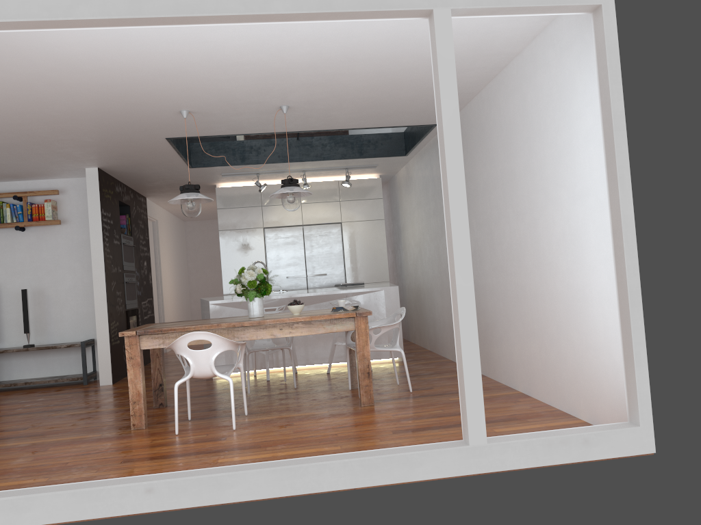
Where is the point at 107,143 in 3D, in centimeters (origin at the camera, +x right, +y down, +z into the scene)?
(-239, -117, 597)

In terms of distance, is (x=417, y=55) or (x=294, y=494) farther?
(x=417, y=55)

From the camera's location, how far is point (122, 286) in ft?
25.2

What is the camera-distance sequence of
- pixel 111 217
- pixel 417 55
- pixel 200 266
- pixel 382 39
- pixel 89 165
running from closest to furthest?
pixel 382 39
pixel 417 55
pixel 89 165
pixel 111 217
pixel 200 266

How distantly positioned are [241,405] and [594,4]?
12.8 ft

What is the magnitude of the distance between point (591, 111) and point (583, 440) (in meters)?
1.79

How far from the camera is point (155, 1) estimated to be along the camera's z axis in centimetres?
287

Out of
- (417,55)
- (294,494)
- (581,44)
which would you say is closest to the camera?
(294,494)

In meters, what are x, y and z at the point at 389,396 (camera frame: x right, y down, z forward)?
(0.33, 1.11, 5.03)

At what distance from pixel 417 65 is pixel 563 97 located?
1.14m

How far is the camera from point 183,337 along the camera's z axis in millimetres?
4233

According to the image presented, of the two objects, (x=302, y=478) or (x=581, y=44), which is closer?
(x=302, y=478)

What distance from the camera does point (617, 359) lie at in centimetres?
334

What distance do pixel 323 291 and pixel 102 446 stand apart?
10.7ft

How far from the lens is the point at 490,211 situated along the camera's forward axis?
5.17m

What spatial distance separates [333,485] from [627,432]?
1.50 metres

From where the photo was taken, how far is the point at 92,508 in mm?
2755

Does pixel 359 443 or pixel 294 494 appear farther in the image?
pixel 359 443

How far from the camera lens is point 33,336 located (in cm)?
739

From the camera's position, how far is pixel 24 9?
2803mm

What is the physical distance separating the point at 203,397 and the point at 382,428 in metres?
2.31

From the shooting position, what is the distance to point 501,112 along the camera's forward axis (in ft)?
15.6

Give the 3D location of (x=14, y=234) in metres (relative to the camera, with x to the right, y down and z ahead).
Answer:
(-4.10, -0.34, 7.40)
